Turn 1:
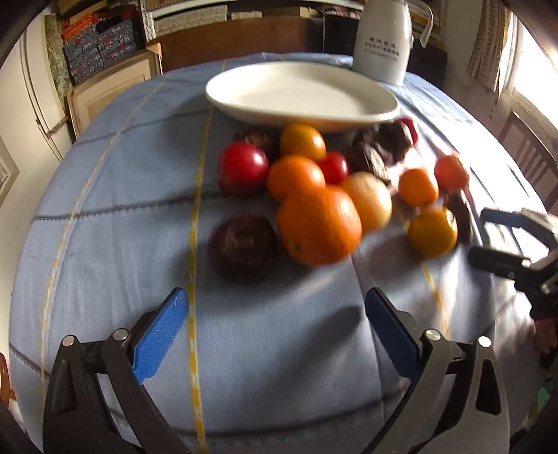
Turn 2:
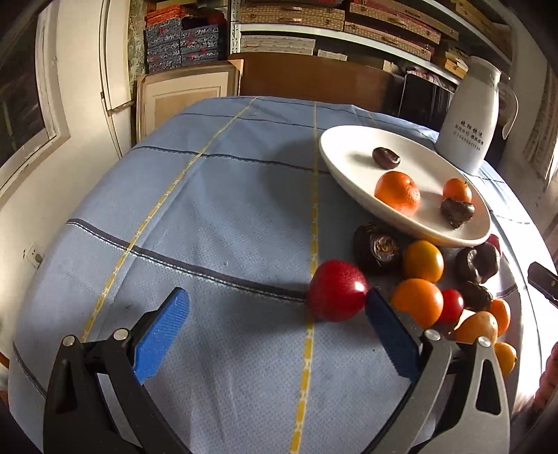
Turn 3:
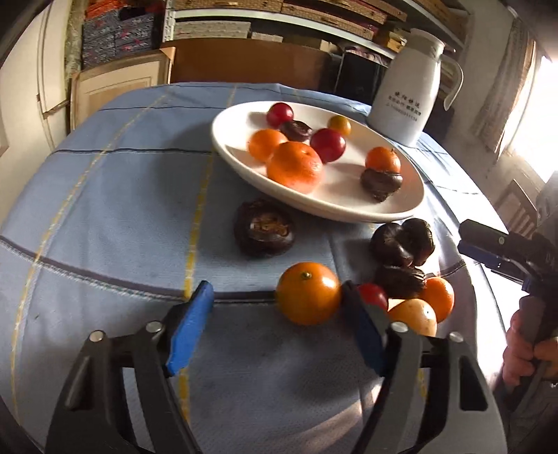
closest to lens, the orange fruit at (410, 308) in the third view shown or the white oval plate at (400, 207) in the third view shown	the orange fruit
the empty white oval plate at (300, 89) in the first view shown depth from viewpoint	277 millimeters
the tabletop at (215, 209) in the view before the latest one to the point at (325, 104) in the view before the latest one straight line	485 millimeters
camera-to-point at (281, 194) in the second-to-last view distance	219 millimeters
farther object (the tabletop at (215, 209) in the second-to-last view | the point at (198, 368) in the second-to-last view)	the tabletop at (215, 209) in the second-to-last view
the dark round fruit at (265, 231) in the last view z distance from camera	138 millimeters
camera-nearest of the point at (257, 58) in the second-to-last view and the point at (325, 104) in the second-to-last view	the point at (325, 104) in the second-to-last view
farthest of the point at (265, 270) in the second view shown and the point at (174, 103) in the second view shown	the point at (174, 103) in the second view shown
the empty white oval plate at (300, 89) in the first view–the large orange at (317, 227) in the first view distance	278 millimeters
